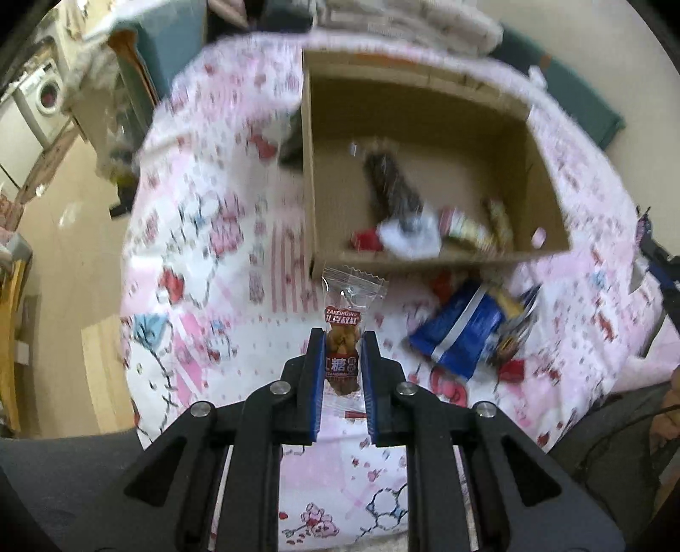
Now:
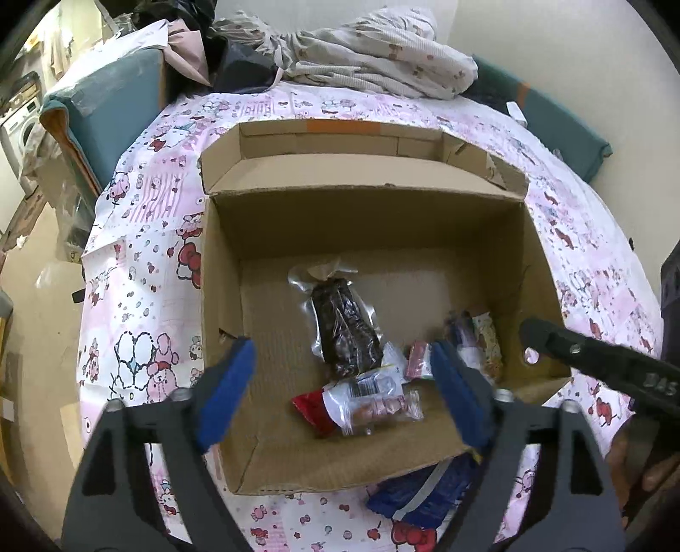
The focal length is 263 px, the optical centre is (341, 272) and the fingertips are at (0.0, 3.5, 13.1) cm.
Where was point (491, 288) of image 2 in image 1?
[504, 184]
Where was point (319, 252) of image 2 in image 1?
[370, 135]
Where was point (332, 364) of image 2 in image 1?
[383, 207]
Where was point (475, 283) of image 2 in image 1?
[491, 180]
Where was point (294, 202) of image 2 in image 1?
[358, 91]
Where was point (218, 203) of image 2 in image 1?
[314, 76]
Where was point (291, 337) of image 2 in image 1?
[348, 191]
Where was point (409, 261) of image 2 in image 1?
[439, 154]
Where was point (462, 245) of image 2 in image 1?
[480, 150]
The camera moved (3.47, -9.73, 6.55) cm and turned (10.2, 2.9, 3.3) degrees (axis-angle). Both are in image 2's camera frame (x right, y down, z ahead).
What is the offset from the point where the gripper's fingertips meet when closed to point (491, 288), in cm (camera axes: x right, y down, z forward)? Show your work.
Same point in image 1: (504, 184)
Lens distortion: too large to triangulate
Depth ≈ 26.8 cm
Right of the camera ≈ 17.4 cm
Down from the camera ≈ 1.9 cm
From the fingertips = (right, down, depth) - fingertips = (17.4, 1.9, 26.8) - (0.0, 3.5, 13.1) = (17.4, -1.6, 13.7) cm
Would the fingertips close on that exact spot? no
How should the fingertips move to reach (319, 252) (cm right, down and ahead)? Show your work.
Same point in image 1: (370, 135)
Lens distortion: too large to triangulate
Depth ≈ 24.9 cm
Right of the camera = (x - centre x) * depth / focal length = (319 - 341) * 24.9 / 263 = -2.1 cm
Down from the camera = (y - centre y) * depth / focal length = (252 - 272) * 24.9 / 263 = -1.9 cm
From the fingertips = (right, down, depth) - fingertips = (-2.1, -1.9, 24.9) - (0.0, 3.5, 13.1) = (-2.1, -5.4, 11.8) cm
Would the fingertips close on that exact spot? no
